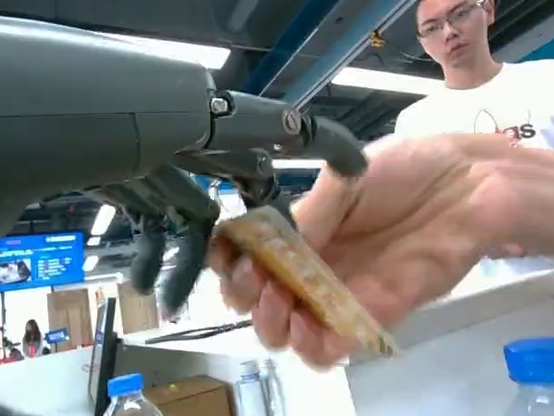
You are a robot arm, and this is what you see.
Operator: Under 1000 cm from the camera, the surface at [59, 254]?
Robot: yes
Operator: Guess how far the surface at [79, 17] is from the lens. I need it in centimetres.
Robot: 250.5 cm
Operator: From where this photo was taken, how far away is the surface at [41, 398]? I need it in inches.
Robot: 47.0 in
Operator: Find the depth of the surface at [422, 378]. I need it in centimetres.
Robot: 20.4 cm
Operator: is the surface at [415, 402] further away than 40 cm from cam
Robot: no
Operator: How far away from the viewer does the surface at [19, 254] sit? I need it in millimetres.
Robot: 5229 mm
